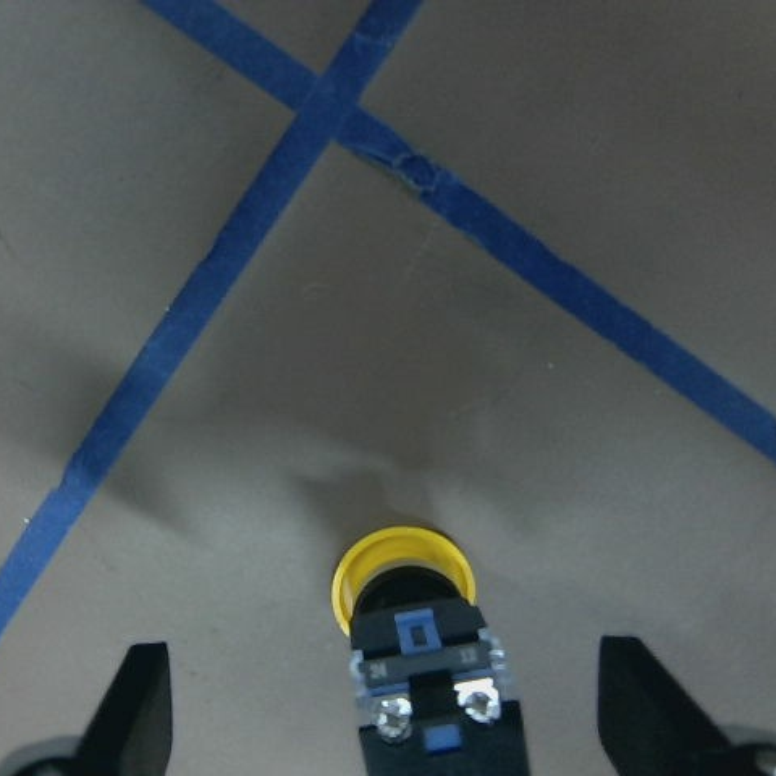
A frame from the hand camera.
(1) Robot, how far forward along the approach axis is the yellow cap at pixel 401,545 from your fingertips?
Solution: Roughly 4.2 cm.
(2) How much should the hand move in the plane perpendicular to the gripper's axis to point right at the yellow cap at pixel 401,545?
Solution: I'd say 0.9 cm right and 1.2 cm up.
